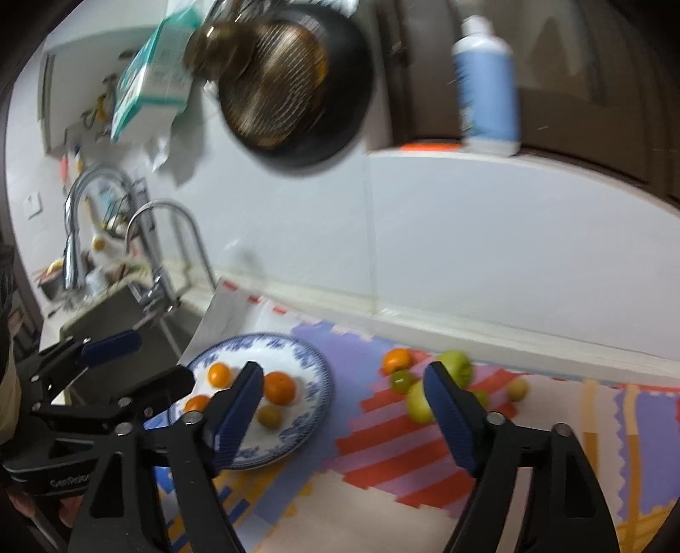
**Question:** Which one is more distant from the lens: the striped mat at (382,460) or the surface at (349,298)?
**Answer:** The surface at (349,298)

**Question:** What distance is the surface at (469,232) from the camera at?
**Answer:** 9.6 inches

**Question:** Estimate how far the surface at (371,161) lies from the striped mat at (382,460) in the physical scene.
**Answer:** 12.1 inches

